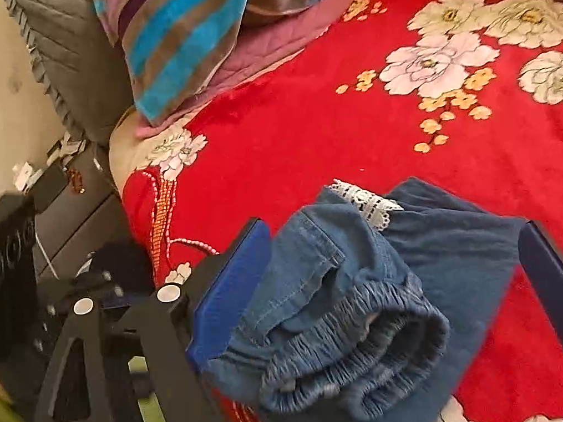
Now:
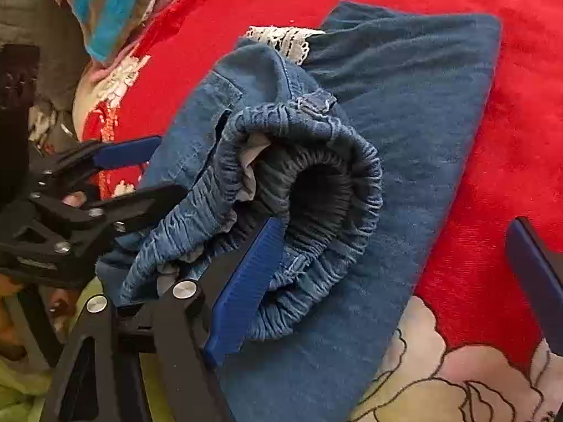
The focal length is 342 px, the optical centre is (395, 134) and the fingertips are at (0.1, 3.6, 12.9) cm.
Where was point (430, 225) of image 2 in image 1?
[468, 359]
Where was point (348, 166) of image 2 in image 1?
[425, 323]
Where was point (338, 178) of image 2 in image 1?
[417, 329]
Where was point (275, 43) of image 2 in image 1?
[359, 204]
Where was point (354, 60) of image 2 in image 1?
[423, 238]
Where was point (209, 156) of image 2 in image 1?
[316, 297]
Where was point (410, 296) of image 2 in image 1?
[450, 396]
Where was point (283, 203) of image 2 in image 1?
[385, 343]
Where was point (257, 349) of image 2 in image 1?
out of view
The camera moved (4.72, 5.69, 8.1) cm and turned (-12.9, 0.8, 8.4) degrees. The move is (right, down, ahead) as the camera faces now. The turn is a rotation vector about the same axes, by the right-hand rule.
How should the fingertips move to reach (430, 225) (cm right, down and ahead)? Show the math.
In image 1: (468, 359)
Lens distortion: too large to triangulate
Depth ≈ 12.4 cm
Right of the camera = (x - centre x) · depth / focal length = (430 - 395) · 12.4 / 342 = 1.3 cm
Down from the camera = (y - centre y) · depth / focal length = (225 - 134) · 12.4 / 342 = 3.3 cm
From the fingertips = (right, down, depth) - fingertips = (1.3, 3.3, 12.4) - (0.1, 3.6, 12.9) = (1.2, -0.3, -0.5) cm
Between the fingers? yes
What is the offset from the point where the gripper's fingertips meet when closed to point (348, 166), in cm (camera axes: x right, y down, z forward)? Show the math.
In image 1: (425, 323)
Lens distortion: too large to triangulate
Depth ≈ 11.4 cm
Right of the camera = (x - centre x) · depth / focal length = (348 - 395) · 11.4 / 342 = -1.6 cm
Down from the camera = (y - centre y) · depth / focal length = (166 - 134) · 11.4 / 342 = 1.1 cm
From the fingertips = (right, down, depth) - fingertips = (-1.6, 1.1, 11.4) - (0.1, 3.6, 12.9) = (-1.7, -2.5, -1.5) cm
Between the fingers? no
